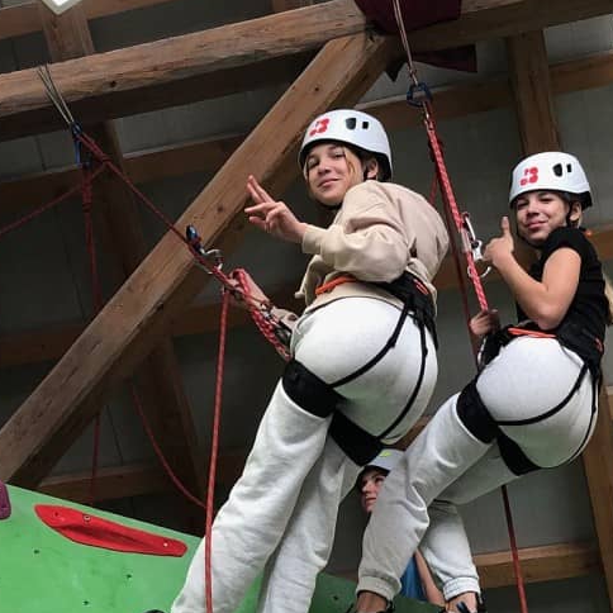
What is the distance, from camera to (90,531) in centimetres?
252

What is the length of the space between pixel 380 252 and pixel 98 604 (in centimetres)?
86

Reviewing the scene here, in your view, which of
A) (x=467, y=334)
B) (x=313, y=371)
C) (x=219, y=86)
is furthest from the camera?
(x=467, y=334)

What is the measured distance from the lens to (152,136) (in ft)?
14.2

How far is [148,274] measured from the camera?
138 inches

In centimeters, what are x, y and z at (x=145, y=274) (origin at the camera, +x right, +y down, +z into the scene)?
(-45, -9, 351)

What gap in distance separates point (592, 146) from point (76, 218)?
174 cm

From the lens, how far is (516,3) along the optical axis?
3.74 m

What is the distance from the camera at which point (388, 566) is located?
2591 millimetres

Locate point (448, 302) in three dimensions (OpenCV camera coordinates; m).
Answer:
(0.49, -0.01, 4.51)

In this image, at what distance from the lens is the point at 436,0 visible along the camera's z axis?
3.69 m

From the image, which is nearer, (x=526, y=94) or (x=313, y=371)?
(x=313, y=371)

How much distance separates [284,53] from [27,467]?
143cm

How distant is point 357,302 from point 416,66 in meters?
1.71

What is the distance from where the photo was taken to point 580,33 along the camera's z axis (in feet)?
13.8

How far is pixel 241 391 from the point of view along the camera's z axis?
456 centimetres

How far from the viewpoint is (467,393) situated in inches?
103

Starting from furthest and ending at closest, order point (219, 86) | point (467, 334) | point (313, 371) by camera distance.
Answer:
point (467, 334)
point (219, 86)
point (313, 371)

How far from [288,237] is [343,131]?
0.87 feet

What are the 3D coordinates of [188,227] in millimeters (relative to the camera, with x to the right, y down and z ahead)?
(-324, -216, 3438)

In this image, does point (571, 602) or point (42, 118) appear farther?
point (571, 602)

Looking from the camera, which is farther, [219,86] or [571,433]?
[219,86]

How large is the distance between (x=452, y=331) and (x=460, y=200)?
470 millimetres
